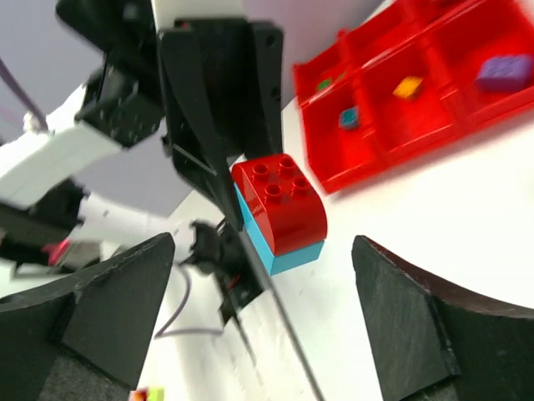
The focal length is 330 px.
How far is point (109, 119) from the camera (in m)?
0.304
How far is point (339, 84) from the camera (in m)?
0.592
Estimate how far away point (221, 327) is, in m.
0.685
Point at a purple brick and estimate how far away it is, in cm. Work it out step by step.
Position in the image: (509, 73)
Endpoints: (504, 56), (504, 91)
Apparent size = 91 - 56 = 35 px
Actual size ≈ 4.8 cm
Distance from the camera = focal length * actual size / apparent size = 330 * 4.8 / 35 = 45.3 cm
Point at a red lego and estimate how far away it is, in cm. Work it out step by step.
Position in the image: (284, 204)
Endpoints: (260, 158), (307, 246)
Apparent size = sqrt((307 - 260)^2 + (246 - 158)^2) = 100 px
Actual size ≈ 5.5 cm
Distance from the camera = focal length * actual size / apparent size = 330 * 5.5 / 100 = 18.1 cm
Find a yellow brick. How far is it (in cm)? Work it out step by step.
Position in the image: (409, 88)
Endpoints: (399, 85), (419, 90)
Apparent size = sqrt((419 - 399)^2 + (90 - 85)^2) = 21 px
Actual size ≈ 3.5 cm
Distance from the camera = focal length * actual size / apparent size = 330 * 3.5 / 21 = 55.0 cm
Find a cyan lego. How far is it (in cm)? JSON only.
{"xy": [289, 261], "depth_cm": 17.7}
